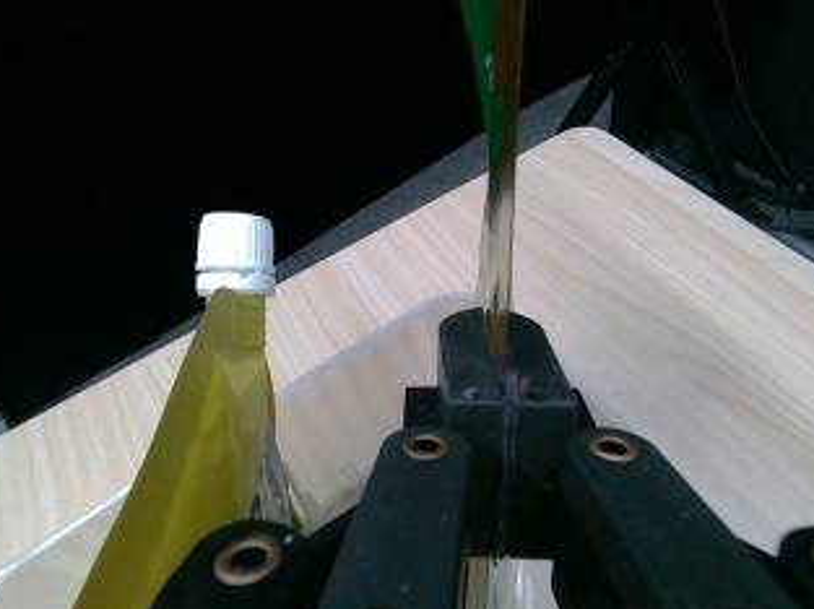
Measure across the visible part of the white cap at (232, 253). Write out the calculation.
Real size ≈ 1.9 cm
Edge pixels: (196, 253), (274, 253)
Apparent size = 274 − 196 = 78 px
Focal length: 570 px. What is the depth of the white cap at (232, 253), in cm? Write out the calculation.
Distance from the camera = focal length × real size / apparent size = 570 × 1.9 / 78 = 13.9 cm
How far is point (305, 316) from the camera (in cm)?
38.5
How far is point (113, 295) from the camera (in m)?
0.90
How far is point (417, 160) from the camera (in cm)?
111.7
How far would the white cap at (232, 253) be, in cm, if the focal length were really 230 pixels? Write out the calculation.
Distance from the camera = focal length × real size / apparent size = 230 × 1.9 / 78 = 5.6 cm
